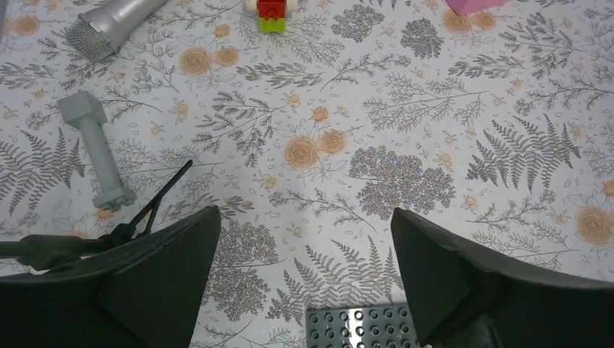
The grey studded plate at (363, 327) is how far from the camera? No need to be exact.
0.33 m.
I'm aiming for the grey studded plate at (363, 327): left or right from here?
Right.
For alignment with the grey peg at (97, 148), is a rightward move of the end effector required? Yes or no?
No.
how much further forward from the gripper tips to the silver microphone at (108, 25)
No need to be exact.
0.29 m.
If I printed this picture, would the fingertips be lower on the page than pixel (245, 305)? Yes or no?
No.
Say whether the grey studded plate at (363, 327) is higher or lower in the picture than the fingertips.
Lower.
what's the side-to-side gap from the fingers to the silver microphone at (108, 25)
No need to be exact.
Left: 0.23 m.
